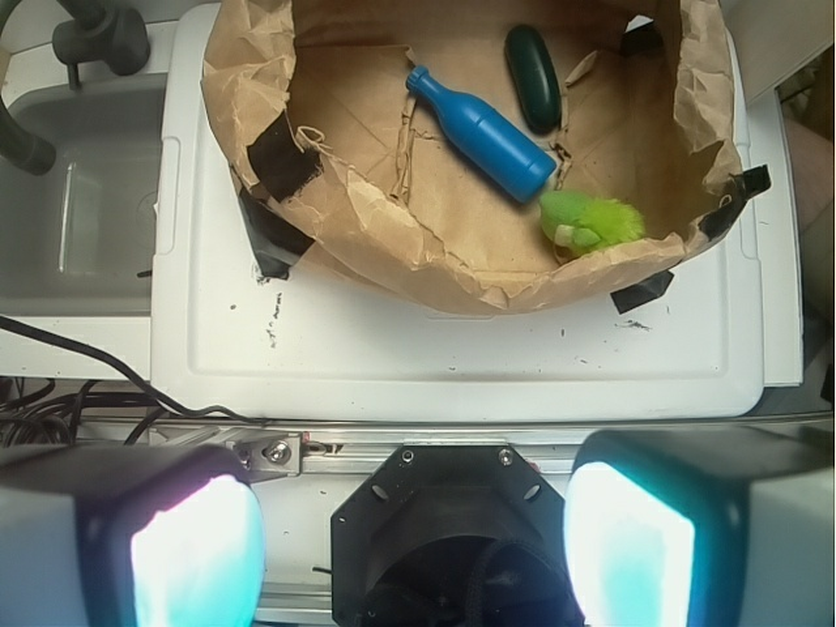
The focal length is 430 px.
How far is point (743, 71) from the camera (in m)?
0.286
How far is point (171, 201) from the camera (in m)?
0.292
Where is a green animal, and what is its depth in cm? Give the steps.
Location: (596, 222)
Opposite edges: (541, 226), (641, 217)
Apparent size = √((641 - 541)² + (226 - 217)²) = 100 px
Physical size ≈ 5.5 cm
Depth = focal length × physical size / apparent size = 430 × 5.5 / 100 = 23.6 cm
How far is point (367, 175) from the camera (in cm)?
28.2
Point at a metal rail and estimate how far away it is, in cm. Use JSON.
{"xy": [379, 435], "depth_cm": 27.9}
